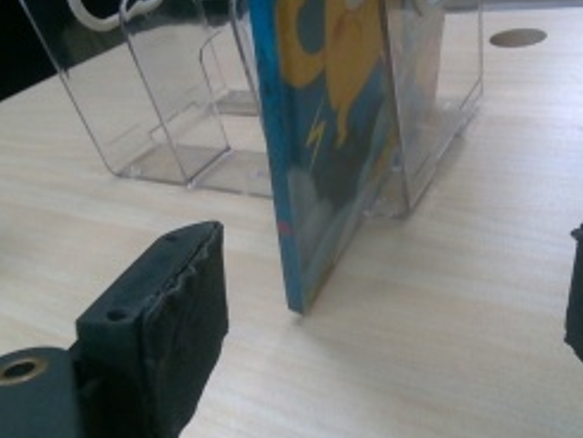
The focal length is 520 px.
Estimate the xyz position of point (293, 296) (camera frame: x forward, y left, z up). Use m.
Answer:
(0.226, -0.002, -0.034)

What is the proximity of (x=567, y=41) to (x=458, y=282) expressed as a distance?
0.300 m

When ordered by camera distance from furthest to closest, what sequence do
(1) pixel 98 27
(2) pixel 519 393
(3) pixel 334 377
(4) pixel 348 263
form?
(1) pixel 98 27 > (4) pixel 348 263 > (3) pixel 334 377 > (2) pixel 519 393

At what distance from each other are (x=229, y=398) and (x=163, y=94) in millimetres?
194

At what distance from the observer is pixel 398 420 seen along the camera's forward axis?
0.604ft

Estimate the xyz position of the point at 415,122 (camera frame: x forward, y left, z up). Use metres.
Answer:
(0.258, -0.064, 0.049)

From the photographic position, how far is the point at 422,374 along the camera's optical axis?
19.6 cm

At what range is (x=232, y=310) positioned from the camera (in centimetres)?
25.4

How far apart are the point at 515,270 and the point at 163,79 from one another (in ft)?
0.756

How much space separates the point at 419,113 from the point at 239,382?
0.521 feet

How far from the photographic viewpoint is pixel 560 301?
0.205m

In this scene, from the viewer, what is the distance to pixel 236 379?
0.219 metres

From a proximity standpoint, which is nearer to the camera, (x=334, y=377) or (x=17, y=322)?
(x=334, y=377)

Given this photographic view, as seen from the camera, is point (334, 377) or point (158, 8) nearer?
point (334, 377)

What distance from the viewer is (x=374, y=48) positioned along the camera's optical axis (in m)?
0.227

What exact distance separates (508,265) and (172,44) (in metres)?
0.235

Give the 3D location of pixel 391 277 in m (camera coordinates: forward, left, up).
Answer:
(0.242, -0.048, -0.028)

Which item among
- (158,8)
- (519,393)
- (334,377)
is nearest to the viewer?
(519,393)

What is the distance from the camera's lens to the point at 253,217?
0.313 meters

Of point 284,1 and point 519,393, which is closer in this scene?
point 284,1

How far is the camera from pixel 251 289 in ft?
0.858

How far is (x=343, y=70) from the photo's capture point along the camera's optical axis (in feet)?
0.667

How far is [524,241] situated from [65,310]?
23.9cm
